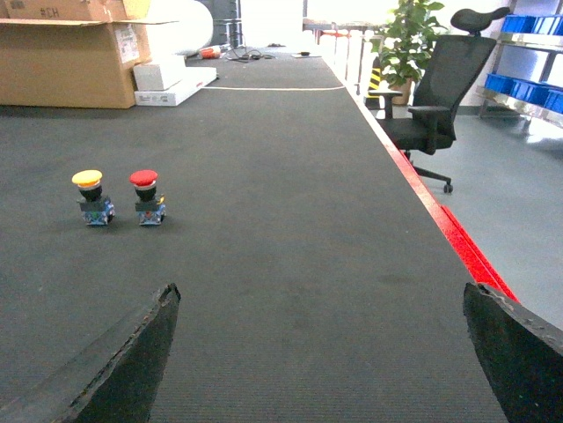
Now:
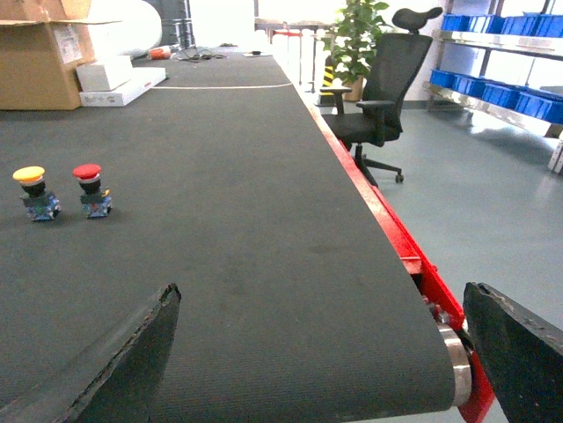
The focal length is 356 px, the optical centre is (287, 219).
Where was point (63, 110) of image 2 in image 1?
[119, 109]
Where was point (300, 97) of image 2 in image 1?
[354, 102]
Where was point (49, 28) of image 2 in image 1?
[111, 28]
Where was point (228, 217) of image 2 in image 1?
[286, 233]
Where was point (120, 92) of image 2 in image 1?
[173, 92]
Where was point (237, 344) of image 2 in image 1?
[304, 391]
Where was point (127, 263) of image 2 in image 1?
[182, 280]
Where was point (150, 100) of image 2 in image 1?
[202, 100]
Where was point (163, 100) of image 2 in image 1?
[214, 101]
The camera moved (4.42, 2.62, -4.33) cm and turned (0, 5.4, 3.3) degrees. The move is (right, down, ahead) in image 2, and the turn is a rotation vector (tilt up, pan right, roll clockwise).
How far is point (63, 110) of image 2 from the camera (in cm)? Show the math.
Match in image 1: (119, 109)
Lens distortion: small
Without the rotation = (119, 109) rotated by (0, -5.4, -3.3) degrees = (69, 115)
Parallax in x = 69 − 63 = 6 px, too small to triangulate
Estimated depth ≈ 110.8 cm
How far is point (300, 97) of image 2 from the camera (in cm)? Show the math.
Match in image 1: (354, 102)
Lens distortion: small
Without the rotation = (354, 102) rotated by (0, -5.4, -3.3) degrees = (313, 101)
Parallax in x = 313 − 300 = 13 px
Pixels from centre = 313 − 287 = 26 px
Depth = (focal length × move right − pixels from centre × move ahead) ÷ parallax = (356 × 4.42 − 26 × (-4.33)) ÷ 13 = (1573.52 − (-112.58)) ÷ 13 = 1686.1 ÷ 13 = 129.7 cm
